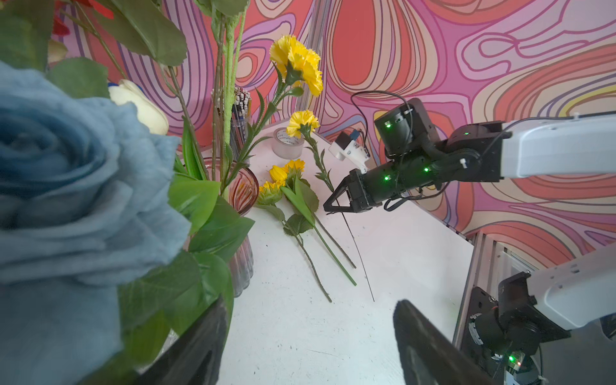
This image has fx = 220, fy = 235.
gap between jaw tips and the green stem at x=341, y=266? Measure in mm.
Approximately 378 mm.
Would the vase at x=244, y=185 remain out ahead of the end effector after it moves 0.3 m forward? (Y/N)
N
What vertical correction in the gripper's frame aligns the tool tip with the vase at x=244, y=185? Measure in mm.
31 mm down.
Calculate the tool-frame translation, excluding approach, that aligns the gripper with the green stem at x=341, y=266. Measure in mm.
67 mm to the right, 253 mm down.
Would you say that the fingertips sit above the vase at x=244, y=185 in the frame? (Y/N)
N.
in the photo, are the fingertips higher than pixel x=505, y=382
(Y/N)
Y.
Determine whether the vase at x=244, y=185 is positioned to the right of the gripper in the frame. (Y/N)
N
